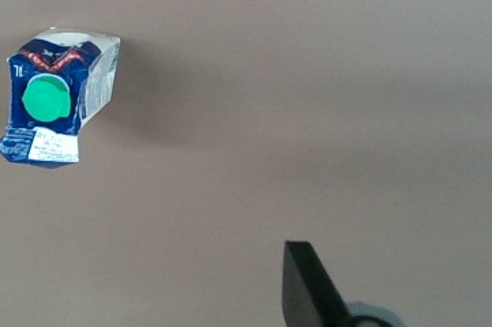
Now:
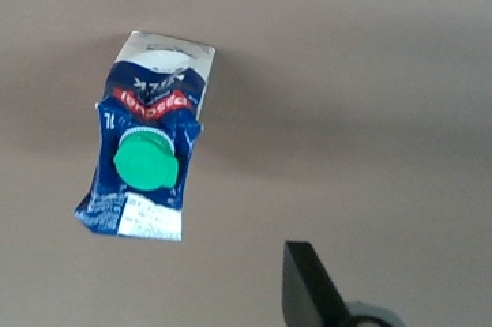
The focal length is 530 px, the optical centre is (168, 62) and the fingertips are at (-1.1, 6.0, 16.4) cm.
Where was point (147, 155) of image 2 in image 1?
[47, 93]
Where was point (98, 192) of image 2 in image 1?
[11, 125]
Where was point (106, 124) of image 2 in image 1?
[16, 73]
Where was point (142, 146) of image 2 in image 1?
[43, 86]
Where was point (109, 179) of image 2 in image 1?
[19, 115]
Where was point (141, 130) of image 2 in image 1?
[42, 75]
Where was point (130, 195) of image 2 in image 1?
[37, 129]
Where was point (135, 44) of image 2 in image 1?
[48, 32]
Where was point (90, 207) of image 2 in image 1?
[5, 138]
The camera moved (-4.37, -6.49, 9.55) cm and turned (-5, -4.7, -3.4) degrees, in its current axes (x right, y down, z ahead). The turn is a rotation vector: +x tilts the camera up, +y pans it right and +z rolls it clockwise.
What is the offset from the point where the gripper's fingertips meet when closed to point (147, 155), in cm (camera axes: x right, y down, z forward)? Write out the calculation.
Match in image 1: (47, 93)
Lens distortion: small
With the camera's turn undone = (47, 93) rotated by (5, 4.7, 3.4) degrees = (92, 41)
Disparity in y = 41 - 155 = -114 px
Pixels from centre = 41 - 62 = -21 px
Depth = (focal length × move down - pixels from centre × move ahead) / disparity = (530 × (-6.49) - (-21) × 9.55) / (-114) = (-3439.7 - (-200.55)) / (-114) = -3239.15 / (-114) = 28.4 cm
Right of the camera = (x - centre x) × depth / focal length = (147 - 168) × 28.4 / 530 = -1.1 cm
Down from the camera = (y - centre y) × depth / focal length = (155 - 62) × 28.4 / 530 = 5.0 cm
Offset = (right, down, depth) - fingertips = (-1.1, 5.0, 28.4) - (-1.1, 6.0, 16.4) = (0.0, -1.0, 12.0) cm
Between the fingers? no
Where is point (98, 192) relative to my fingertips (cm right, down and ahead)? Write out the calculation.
Match in image 1: (11, 125)
Lens distortion: small
With the camera's turn undone = (11, 125) rotated by (5, 4.7, 3.4) degrees = (56, 70)
Disparity in y = 70 - 192 = -122 px
Pixels from centre = 70 - 62 = 8 px
Depth = (focal length × move down - pixels from centre × move ahead) / disparity = (530 × (-6.49) - 8 × 9.55) / (-122) = (-3439.7 - 76.4) / (-122) = -3516.1 / (-122) = 28.8 cm
Right of the camera = (x - centre x) × depth / focal length = (98 - 168) × 28.8 / 530 = -3.8 cm
Down from the camera = (y - centre y) × depth / focal length = (192 - 62) × 28.8 / 530 = 7.1 cm
Offset = (right, down, depth) - fingertips = (-3.8, 7.1, 28.8) - (-1.1, 6.0, 16.4) = (-2.7, 1.1, 12.4) cm
Between the fingers? no
